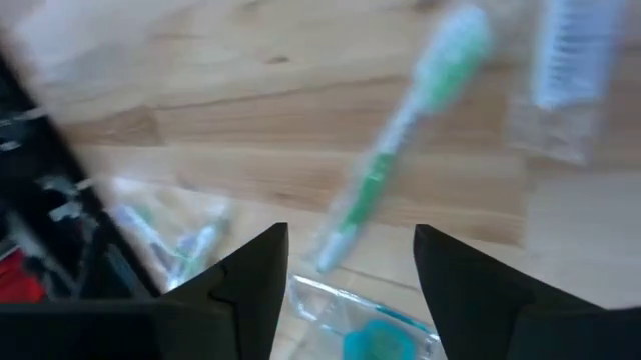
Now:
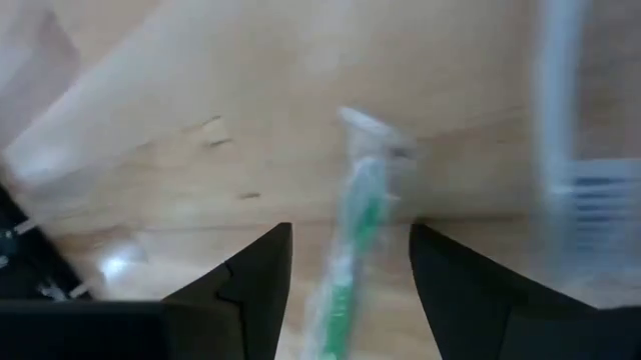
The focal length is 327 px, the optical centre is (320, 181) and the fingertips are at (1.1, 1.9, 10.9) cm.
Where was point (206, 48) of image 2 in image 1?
out of view
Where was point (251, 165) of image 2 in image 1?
[287, 25]
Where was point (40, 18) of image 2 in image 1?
out of view
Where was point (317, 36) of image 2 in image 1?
out of view
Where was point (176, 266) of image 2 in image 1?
[198, 147]
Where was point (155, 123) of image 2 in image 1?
out of view
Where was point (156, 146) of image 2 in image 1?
[194, 10]
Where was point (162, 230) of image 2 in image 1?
[182, 106]
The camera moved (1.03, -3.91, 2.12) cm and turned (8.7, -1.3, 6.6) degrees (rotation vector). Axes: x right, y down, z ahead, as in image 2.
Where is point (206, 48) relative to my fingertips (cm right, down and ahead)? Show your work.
Same point in image 1: out of view, so can't triangulate
Estimated depth ≈ 11.6 cm
Right of the camera = (x - centre x) · depth / focal length = (206 - 320) · 11.6 / 327 = -4.0 cm
Down from the camera = (y - centre y) · depth / focal length = (48 - 181) · 11.6 / 327 = -4.7 cm
From the fingertips = (right, down, depth) - fingertips = (-4.0, -4.7, 11.6) - (1.1, 1.9, 10.9) = (-5.1, -6.6, 0.7) cm
Between the fingers? no
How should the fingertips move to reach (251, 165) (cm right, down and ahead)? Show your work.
Same point in image 1: (287, 25)
Lens distortion: small
Corrected for the turn = (287, 25) rotated by (-8.7, 1.3, -6.6) degrees = (282, 86)
Parallax in y = 86 - 165 = -79 px
Pixels from centre = 86 - 181 = -95 px
Depth = (focal length · move down - pixels from centre · move ahead) / parallax = (327 · (-3.91) - (-95) · 2.12) / (-79) = (-1278.57 - (-201.4)) / (-79) = -1077.17 / (-79) = 13.6 cm
Right of the camera = (x - centre x) · depth / focal length = (251 - 320) · 13.6 / 327 = -2.9 cm
Down from the camera = (y - centre y) · depth / focal length = (165 - 181) · 13.6 / 327 = -0.7 cm
From the fingertips = (right, down, depth) - fingertips = (-2.9, -0.7, 13.6) - (1.1, 1.9, 10.9) = (-4.0, -2.6, 2.7) cm
Between the fingers? no
